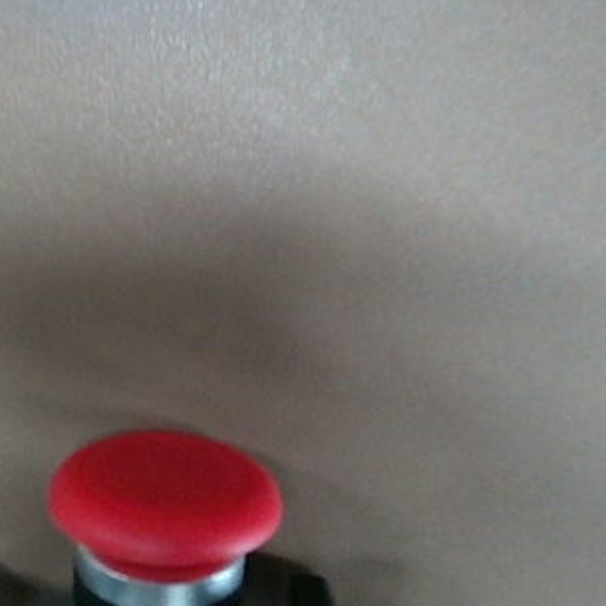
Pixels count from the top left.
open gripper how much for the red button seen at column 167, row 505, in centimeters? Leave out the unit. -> 3.8
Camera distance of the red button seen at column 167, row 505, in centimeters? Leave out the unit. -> 12.4
